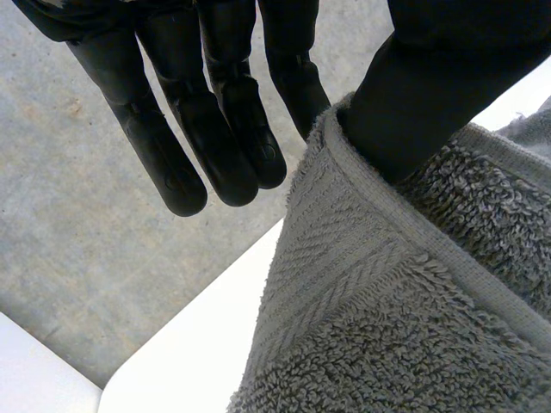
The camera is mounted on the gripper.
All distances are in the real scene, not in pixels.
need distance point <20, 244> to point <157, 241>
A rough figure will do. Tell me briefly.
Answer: Looks like 225 mm.
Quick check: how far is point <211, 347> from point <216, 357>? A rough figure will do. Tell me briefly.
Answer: About 32 mm apart.
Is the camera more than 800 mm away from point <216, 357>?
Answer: no
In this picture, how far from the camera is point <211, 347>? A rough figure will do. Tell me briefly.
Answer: About 486 mm.
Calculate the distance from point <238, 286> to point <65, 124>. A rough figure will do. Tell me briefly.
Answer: It's about 412 mm.
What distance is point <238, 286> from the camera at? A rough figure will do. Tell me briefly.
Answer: Roughly 597 mm.
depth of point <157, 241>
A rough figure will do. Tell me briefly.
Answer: Maybe 655 mm.
